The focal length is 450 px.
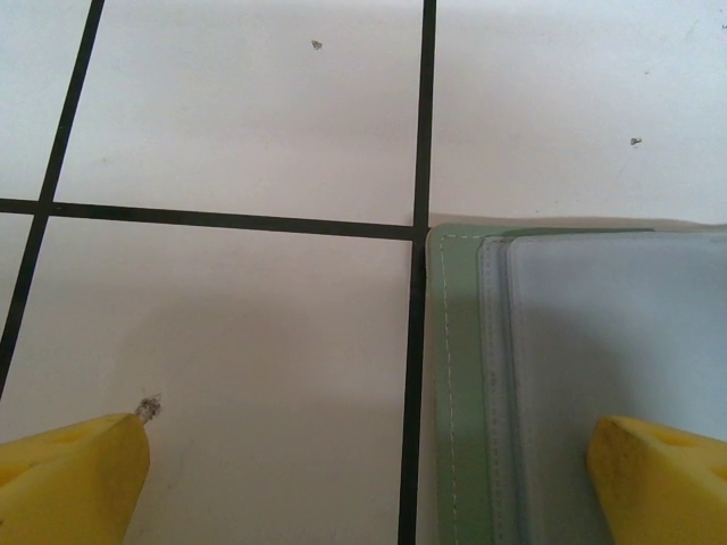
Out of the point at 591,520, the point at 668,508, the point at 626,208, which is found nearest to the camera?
the point at 668,508

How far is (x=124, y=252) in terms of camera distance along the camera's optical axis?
11.5cm

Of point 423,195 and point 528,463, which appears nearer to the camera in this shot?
point 528,463

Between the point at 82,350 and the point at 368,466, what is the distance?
7.5cm

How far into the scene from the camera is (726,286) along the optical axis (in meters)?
0.104

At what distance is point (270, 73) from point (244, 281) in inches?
2.41

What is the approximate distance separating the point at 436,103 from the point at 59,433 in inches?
4.60

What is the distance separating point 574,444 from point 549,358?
0.019 m

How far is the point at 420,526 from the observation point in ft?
0.327

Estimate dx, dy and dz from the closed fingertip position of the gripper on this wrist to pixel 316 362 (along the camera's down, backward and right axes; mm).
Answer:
(-13, -15, -12)

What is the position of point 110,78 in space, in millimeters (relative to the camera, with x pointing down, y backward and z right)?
(-56, -128, -72)

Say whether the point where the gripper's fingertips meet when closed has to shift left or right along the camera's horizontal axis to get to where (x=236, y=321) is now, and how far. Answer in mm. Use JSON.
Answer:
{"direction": "left", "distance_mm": 32}

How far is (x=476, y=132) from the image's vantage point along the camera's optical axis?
0.404ft

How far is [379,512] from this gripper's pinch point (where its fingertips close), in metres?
0.020

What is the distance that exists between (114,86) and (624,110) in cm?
14.4

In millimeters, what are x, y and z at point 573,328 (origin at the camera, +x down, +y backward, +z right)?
(12, -103, 49)

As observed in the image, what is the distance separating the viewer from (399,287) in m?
0.113

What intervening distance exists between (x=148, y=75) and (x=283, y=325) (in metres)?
0.083

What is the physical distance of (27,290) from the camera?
113 millimetres

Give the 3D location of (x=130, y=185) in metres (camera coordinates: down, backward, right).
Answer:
(-0.024, -0.120, -0.062)

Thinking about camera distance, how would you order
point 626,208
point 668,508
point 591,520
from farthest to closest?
1. point 626,208
2. point 591,520
3. point 668,508

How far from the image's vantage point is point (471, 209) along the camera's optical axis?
0.386ft

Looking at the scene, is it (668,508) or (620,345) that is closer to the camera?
(668,508)

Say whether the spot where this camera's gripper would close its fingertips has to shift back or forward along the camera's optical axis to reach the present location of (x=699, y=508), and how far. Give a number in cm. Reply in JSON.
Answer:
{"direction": "back", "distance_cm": 2.8}

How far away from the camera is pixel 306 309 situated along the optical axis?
11.1 cm

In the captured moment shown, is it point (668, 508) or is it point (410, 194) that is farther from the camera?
point (410, 194)

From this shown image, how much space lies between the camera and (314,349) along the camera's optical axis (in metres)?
0.109
